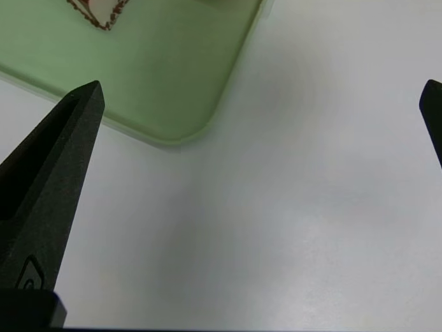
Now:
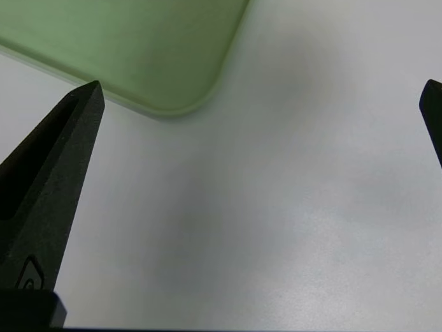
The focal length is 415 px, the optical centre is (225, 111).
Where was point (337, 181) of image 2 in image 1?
[325, 205]
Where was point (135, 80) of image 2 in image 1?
[139, 111]
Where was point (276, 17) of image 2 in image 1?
[269, 54]
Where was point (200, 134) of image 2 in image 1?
[199, 161]
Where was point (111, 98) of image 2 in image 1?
[115, 126]
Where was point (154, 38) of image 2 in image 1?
[157, 72]
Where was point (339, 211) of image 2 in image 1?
[327, 234]
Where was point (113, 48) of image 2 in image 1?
[119, 81]
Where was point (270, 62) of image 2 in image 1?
[263, 95]
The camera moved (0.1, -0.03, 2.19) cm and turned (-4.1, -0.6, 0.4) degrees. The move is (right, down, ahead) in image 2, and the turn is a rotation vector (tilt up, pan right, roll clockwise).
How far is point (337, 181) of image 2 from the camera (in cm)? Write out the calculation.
Same point in image 1: (325, 205)
Lens distortion: small
Corrected for the turn = (325, 205) rotated by (4.1, 0.6, -0.4) degrees = (329, 174)
Parallax in x = 329 - 337 = -8 px, too small to triangulate
Depth by eye ≈ 25.2 cm
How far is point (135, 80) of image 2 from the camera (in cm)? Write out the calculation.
Same point in image 1: (139, 111)
Lens distortion: small
Corrected for the turn = (139, 111) rotated by (4.1, 0.6, -0.4) degrees = (143, 82)
Parallax in x = 143 - 135 = 8 px, too small to triangulate
Depth by eye ≈ 26.4 cm
